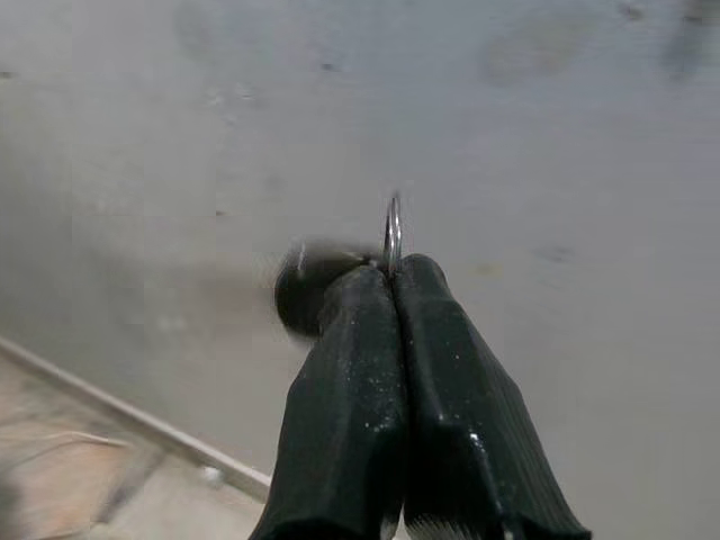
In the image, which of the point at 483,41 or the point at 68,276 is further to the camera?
the point at 68,276

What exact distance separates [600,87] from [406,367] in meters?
0.325

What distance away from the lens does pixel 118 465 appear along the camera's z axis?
983mm

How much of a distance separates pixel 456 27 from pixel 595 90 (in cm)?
11.0

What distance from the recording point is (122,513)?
35.26 inches

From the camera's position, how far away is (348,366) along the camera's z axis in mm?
63

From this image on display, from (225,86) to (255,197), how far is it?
0.397 ft

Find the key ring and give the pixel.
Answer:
(393, 232)

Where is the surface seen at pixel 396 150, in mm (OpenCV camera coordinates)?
(35, -101, 412)

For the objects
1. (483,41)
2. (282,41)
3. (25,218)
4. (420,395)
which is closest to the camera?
(420,395)

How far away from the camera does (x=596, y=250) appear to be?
368 millimetres

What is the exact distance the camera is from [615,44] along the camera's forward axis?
299 millimetres

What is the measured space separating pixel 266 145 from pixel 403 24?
19.4 centimetres

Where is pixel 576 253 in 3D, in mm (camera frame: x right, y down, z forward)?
(181, -8, 377)

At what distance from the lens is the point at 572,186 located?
35.5cm

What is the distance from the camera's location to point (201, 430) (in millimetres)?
903

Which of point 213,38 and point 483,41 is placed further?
point 213,38

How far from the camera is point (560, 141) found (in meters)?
0.343
